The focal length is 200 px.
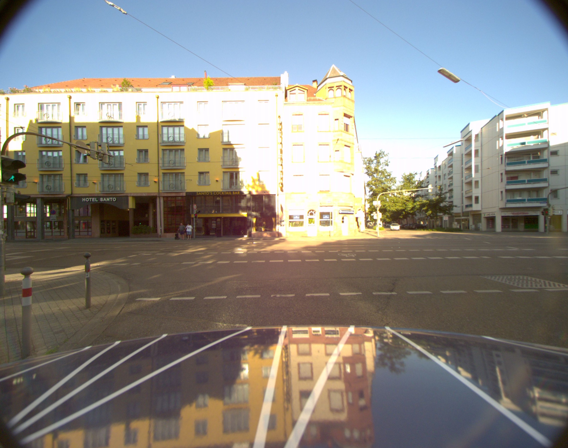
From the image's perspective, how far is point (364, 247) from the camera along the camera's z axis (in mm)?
12902

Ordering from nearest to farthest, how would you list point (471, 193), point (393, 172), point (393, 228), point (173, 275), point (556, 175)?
point (173, 275) → point (556, 175) → point (471, 193) → point (393, 228) → point (393, 172)

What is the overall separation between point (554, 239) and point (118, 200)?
139 feet

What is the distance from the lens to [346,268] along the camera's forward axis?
6.99 m

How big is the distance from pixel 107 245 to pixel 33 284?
1408 centimetres

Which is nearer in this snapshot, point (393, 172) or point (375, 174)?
point (393, 172)

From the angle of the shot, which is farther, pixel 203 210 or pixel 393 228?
pixel 393 228

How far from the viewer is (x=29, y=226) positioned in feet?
85.5

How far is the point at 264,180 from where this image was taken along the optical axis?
75.3ft

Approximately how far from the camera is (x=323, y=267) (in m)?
7.19

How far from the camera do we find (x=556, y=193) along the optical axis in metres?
28.7

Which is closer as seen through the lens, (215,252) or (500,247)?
(215,252)

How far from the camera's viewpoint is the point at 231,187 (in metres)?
22.7

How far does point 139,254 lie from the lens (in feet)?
37.1

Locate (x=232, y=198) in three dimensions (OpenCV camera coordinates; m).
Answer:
(-6.19, -3.28, 23.37)

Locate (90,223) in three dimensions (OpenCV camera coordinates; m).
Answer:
(-28.36, -0.35, 29.01)

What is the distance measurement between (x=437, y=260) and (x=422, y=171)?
3283 inches

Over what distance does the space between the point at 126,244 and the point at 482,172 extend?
173ft

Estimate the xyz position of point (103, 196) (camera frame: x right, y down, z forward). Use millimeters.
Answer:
(-20977, -3454, 22996)

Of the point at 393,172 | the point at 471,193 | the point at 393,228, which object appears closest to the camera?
the point at 471,193

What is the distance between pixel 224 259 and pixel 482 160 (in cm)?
4737

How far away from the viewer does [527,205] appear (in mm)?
28847

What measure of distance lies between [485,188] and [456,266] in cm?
4002
